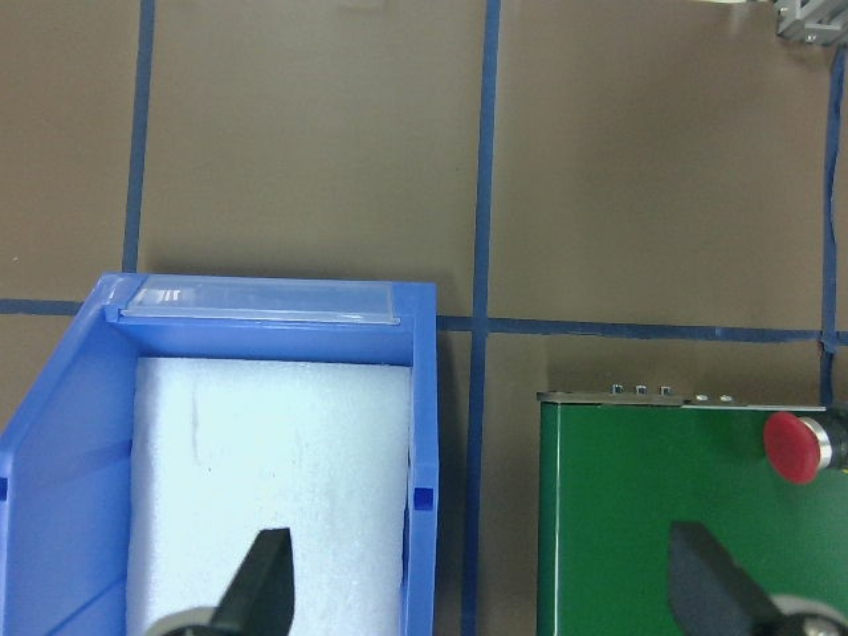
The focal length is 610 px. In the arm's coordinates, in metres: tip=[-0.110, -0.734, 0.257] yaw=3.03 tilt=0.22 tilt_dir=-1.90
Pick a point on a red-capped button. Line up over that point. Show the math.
Red-capped button: at (793, 449)
Spot straight below the gripper: (445, 471)
Error right in the image ≈ 0.201 m
Error up in the image ≈ -0.002 m
Image right, in the arm's axes = (cos(yaw), sin(yaw)) = (cos(3.03), sin(3.03)) = (-0.994, 0.111)
Image up, in the arm's axes = (-sin(yaw), cos(yaw)) = (-0.111, -0.994)
Move = error right × image right + error up × image up = 0.201 × (-0.994, 0.111) + (-0.002) × (-0.111, -0.994) = (-0.200, 0.024) m
Goal = tip + move = (-0.110, -0.734) + (-0.200, 0.024) = (-0.310, -0.710) m
Length of the move = √((-0.200)² + 0.024²) = 0.201 m
Lined up to begin with (within 0.02 m)? 0.201 ≥ 0.02, so no
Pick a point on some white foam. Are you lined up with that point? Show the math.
White foam: at (248, 447)
Spot straight below the gripper: (445, 471)
Error right in the image ≈ -0.116 m
Error up in the image ≈ 0.002 m
Image right, in the arm's axes = (cos(yaw), sin(yaw)) = (cos(3.03), sin(3.03)) = (-0.994, 0.111)
Image up, in the arm's axes = (-sin(yaw), cos(yaw)) = (-0.111, -0.994)
Move = error right × image right + error up × image up = -0.116 × (-0.994, 0.111) + 0.002 × (-0.111, -0.994) = (0.115, -0.015) m
Goal = tip + move = (-0.110, -0.734) + (0.115, -0.015) = (0.005, -0.749) m
Length of the move = √(0.115² + (-0.015)²) = 0.116 m
Lined up (within 0.02 m)? 0.116 ≥ 0.02, so no
